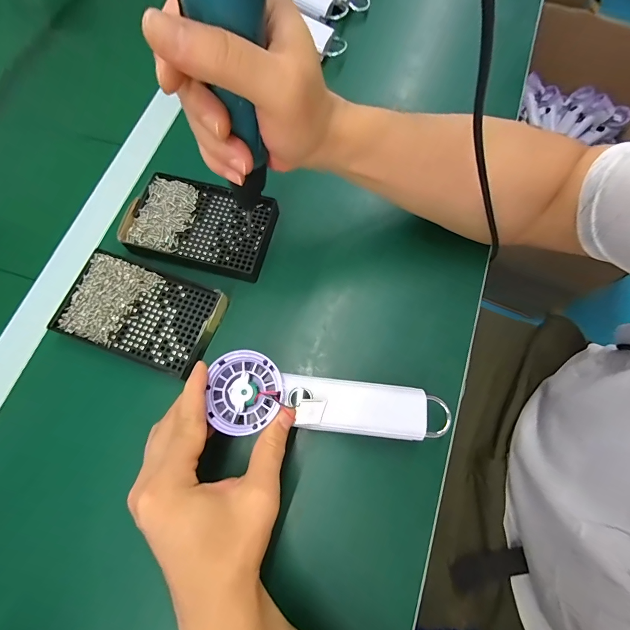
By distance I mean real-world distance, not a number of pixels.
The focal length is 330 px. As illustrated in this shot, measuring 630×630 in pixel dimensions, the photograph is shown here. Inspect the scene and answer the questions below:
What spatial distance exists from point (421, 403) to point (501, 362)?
24.4 centimetres

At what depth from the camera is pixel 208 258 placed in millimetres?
335

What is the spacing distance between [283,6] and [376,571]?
1.295 ft

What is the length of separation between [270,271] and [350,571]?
0.976ft

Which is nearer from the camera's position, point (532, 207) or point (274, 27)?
point (274, 27)

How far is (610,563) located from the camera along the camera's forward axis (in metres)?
0.24

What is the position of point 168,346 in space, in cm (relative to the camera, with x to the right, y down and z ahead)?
(-13.5, 2.9, 30.8)

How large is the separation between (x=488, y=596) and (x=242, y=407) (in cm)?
37.0

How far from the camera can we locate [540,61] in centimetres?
99.3

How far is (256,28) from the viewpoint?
0.16 meters

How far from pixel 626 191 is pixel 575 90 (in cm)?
121.2

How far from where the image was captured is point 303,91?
0.18 metres

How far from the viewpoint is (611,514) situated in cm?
26.1

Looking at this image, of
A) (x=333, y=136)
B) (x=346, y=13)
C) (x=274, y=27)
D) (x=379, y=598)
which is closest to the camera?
(x=274, y=27)

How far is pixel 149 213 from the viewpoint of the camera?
0.34m

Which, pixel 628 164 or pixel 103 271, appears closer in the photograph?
pixel 628 164

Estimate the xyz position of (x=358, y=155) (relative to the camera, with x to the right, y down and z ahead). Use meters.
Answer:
(0.031, -0.112, 0.235)

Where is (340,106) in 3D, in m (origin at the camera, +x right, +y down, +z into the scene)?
(0.016, -0.134, 0.216)

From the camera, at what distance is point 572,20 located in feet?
2.94

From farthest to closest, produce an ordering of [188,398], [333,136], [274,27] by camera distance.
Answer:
[188,398] > [333,136] > [274,27]

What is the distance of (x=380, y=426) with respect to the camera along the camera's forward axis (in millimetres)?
261

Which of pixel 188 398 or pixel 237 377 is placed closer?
pixel 188 398

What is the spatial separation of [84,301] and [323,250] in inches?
9.82
